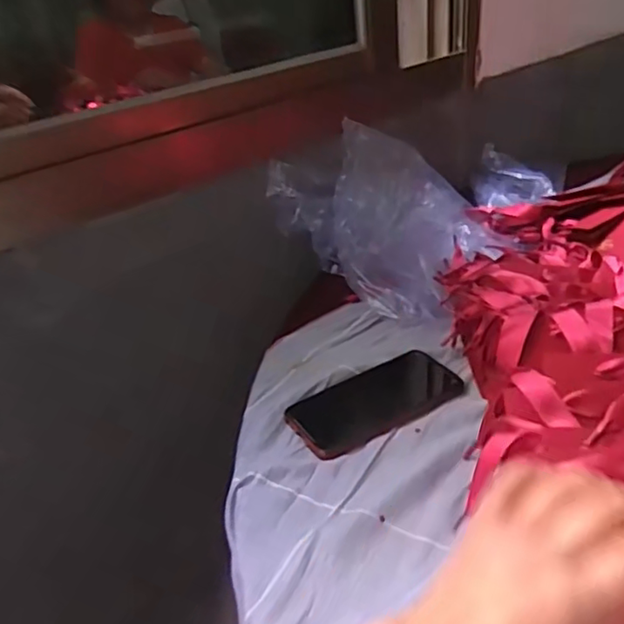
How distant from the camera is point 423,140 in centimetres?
100.6

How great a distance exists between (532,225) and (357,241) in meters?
0.257

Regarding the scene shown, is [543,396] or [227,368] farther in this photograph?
[227,368]

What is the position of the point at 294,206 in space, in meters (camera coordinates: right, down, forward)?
(-0.024, -0.141, 0.811)

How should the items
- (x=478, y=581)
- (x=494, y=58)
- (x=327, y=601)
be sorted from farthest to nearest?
(x=494, y=58) → (x=327, y=601) → (x=478, y=581)

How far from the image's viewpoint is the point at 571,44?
111.3 cm

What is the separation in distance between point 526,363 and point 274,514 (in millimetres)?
234

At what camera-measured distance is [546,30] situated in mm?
1060

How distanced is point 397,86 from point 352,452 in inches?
25.75

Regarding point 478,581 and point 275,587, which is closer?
point 478,581

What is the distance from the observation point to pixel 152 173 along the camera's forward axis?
3.581ft

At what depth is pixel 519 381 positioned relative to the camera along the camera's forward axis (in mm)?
461

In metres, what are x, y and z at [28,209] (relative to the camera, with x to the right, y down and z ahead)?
(-0.359, -0.129, 0.771)

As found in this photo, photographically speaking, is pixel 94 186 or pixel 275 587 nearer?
pixel 275 587

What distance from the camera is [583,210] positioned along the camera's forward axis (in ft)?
2.551

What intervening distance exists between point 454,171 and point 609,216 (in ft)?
1.048

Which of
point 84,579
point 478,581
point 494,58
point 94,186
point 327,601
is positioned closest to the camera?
point 478,581

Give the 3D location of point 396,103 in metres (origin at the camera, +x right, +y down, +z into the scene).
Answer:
(0.136, -0.335, 0.978)

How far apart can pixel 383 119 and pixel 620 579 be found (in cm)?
83.1

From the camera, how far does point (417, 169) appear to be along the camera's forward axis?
83.2 cm

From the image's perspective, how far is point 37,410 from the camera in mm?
863

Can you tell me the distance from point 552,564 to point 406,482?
0.714 feet

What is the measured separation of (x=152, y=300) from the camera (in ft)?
3.041
